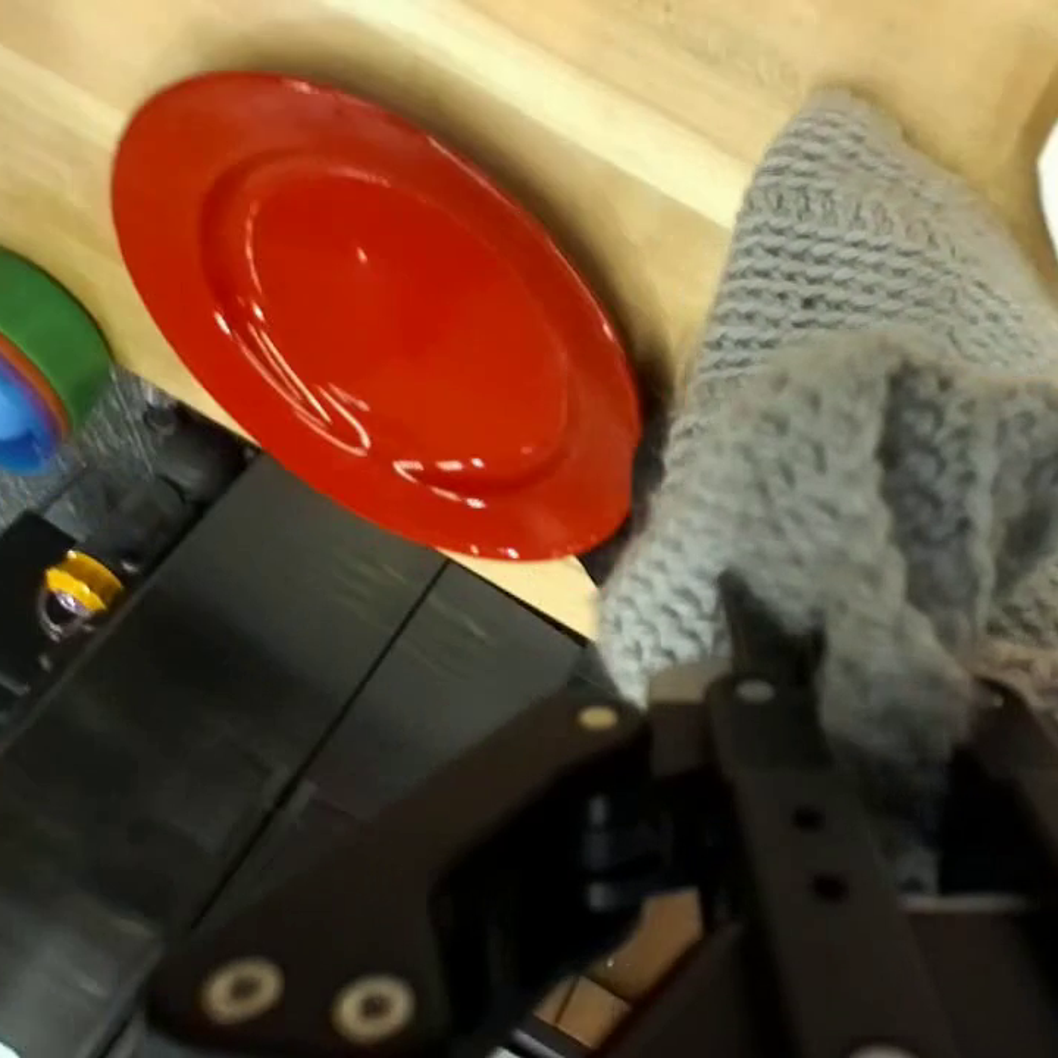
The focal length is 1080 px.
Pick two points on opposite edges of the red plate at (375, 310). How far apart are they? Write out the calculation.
Physical size ≈ 24.1 cm
Edges: (149, 102), (612, 530)
Apparent size = √((612 - 149)² + (530 - 102)²) = 631 px
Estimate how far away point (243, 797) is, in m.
2.15
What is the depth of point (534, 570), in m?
0.58
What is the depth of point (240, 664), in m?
2.27
